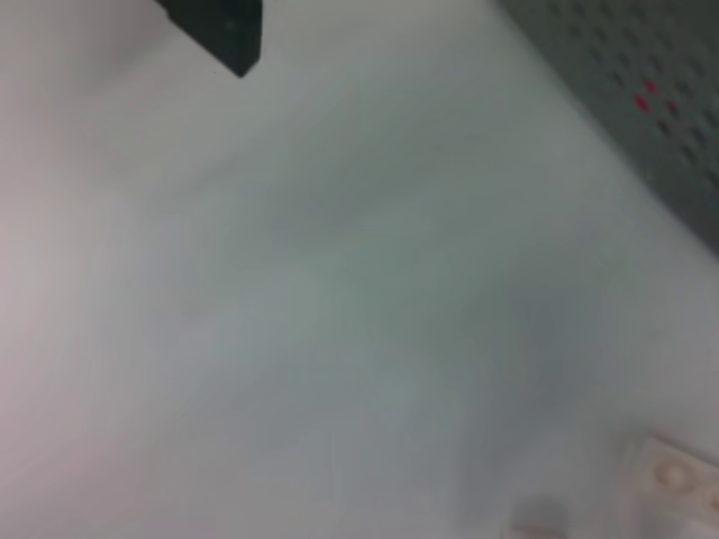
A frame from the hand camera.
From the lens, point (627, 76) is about 8 in away.
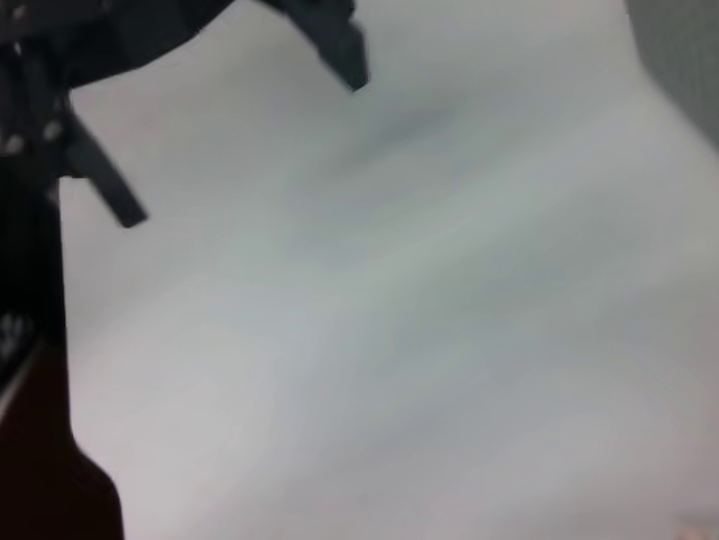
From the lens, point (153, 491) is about 15 in away.
